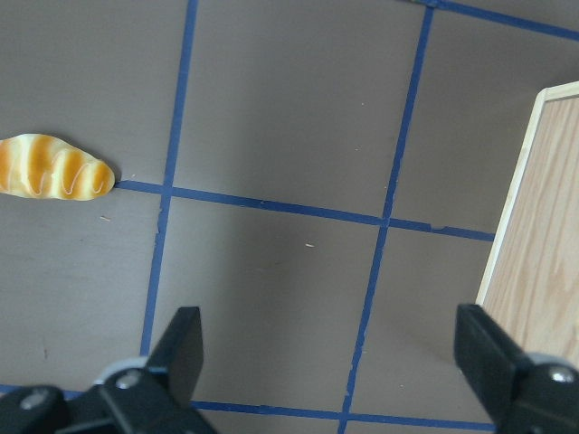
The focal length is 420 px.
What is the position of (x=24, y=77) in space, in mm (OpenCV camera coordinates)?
(-266, -135, 411)

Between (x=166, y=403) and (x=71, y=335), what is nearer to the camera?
(x=166, y=403)

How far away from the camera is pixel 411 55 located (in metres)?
0.447

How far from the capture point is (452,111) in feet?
1.510

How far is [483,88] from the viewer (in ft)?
1.507

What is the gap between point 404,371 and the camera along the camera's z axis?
505 mm

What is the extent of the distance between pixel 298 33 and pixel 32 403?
1.358 ft

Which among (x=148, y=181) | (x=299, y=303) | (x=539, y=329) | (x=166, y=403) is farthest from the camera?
(x=299, y=303)

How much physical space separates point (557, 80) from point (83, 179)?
51.0 cm

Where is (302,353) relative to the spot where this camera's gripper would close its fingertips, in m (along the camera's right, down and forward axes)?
(-0.005, 0.121, 0.329)

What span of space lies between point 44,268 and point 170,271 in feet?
0.422

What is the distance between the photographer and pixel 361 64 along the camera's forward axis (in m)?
0.443

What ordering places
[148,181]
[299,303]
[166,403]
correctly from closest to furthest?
[166,403] < [148,181] < [299,303]

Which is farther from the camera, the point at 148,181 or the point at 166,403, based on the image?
the point at 148,181

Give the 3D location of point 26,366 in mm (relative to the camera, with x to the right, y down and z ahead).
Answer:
(-292, 163, 455)

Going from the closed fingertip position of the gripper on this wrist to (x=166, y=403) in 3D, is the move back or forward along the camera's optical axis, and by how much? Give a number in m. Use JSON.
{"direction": "back", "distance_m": 0.069}

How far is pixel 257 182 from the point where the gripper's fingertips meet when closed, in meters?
0.306

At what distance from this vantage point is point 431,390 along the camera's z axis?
51.2 centimetres

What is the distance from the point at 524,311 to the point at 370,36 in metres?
0.318

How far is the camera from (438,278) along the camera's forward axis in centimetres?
49.0

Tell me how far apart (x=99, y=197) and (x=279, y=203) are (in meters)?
0.186

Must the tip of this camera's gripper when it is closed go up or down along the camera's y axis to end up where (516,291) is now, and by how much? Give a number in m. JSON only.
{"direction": "down", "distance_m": 0.039}

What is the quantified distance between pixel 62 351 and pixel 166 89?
303mm

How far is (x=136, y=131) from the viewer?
0.430 m

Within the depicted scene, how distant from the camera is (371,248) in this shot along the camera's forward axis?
0.476 m

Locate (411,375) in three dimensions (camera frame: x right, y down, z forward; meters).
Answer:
(0.137, 0.192, 0.506)
